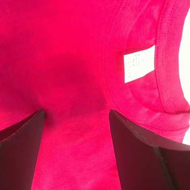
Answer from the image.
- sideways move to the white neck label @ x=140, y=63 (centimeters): right: 6
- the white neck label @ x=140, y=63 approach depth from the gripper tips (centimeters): 4
